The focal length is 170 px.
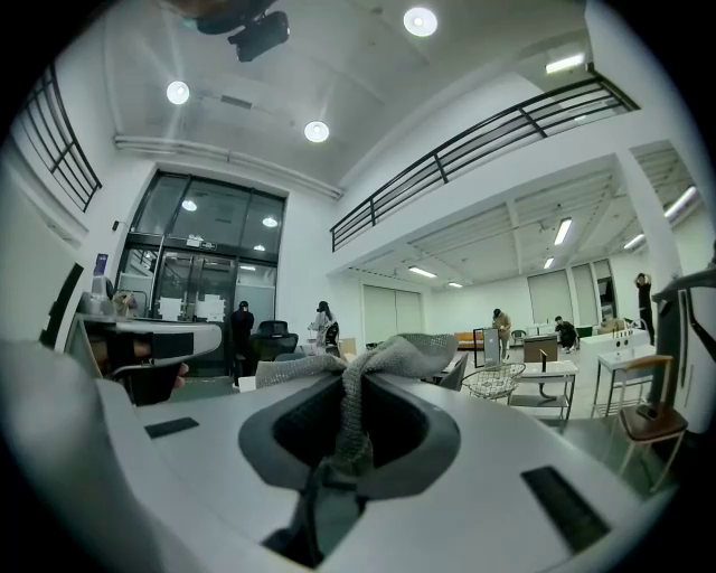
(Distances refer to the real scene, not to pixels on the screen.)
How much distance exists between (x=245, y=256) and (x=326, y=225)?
87.69 inches

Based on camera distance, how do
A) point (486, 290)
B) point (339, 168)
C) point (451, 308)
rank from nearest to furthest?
1. point (339, 168)
2. point (486, 290)
3. point (451, 308)

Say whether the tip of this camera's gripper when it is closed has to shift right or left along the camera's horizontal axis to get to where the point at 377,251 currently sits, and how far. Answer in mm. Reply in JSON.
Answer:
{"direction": "right", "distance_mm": 421}

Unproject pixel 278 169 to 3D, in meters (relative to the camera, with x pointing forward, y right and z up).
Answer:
(3.326, -1.833, 2.902)

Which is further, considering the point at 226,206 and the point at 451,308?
the point at 451,308

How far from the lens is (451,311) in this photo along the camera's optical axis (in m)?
6.029

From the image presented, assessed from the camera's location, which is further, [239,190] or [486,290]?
[486,290]

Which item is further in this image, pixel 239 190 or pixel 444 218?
pixel 239 190

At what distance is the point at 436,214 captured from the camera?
1.974m

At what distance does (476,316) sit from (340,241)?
5338 millimetres

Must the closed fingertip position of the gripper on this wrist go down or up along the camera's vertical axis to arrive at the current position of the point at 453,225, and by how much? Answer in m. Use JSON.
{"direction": "up", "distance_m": 1.140}

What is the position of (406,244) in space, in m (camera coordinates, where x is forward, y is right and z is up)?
(3.115, 1.005, 0.888)

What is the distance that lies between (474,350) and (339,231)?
4670 mm

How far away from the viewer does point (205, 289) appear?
2742 mm

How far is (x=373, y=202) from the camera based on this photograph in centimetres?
323.4

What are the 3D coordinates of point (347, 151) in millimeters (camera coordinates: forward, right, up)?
(3297, -169, 3261)

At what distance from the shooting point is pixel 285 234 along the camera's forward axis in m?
3.745

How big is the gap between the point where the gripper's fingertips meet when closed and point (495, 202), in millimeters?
2409

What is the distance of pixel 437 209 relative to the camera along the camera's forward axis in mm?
1957

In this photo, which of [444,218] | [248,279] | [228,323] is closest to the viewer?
[444,218]

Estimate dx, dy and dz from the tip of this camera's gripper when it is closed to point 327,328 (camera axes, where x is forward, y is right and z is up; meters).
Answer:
(2.554, -0.433, -0.559)

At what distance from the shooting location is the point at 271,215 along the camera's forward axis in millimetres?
3798

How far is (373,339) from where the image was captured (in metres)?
4.893

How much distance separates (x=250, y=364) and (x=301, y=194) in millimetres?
4300

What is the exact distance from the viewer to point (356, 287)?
4.716m

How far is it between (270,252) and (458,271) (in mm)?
5263

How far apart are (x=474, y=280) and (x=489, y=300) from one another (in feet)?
2.898
